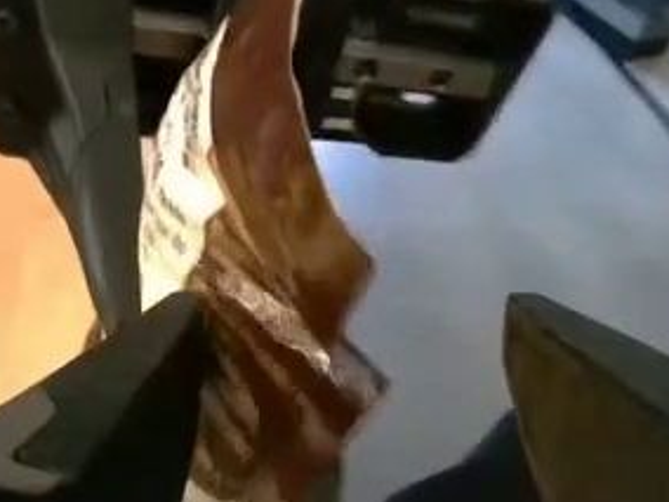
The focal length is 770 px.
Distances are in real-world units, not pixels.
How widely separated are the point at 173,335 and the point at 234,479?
2.7cm

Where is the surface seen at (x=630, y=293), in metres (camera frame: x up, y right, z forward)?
(-0.103, 0.740, 2.018)

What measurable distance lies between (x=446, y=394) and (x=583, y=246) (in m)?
0.71

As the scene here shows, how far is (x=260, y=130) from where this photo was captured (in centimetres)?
9.5

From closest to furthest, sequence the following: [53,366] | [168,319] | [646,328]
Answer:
[168,319], [53,366], [646,328]

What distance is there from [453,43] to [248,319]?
117 millimetres

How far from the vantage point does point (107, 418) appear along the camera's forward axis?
0.07 m

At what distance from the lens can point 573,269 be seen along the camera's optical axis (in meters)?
2.03

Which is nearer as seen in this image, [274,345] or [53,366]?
[274,345]

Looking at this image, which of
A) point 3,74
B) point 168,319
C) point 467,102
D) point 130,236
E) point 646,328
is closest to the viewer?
point 168,319

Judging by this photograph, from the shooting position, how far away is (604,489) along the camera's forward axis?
82 mm

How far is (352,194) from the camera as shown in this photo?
2008 millimetres

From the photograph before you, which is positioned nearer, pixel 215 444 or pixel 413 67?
pixel 215 444

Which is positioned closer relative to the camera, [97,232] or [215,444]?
[215,444]

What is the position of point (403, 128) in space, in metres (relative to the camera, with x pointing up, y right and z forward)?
(0.035, 0.019, 0.217)

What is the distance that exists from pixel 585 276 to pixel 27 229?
1762mm

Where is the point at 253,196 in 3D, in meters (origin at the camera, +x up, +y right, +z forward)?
(0.007, -0.010, 0.094)

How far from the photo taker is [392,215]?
78.36 inches

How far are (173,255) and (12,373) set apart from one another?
327 millimetres

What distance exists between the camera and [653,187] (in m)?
2.41

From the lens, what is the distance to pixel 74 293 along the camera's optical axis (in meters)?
0.44

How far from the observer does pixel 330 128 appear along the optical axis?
22.0 centimetres

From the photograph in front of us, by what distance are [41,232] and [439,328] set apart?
1368mm
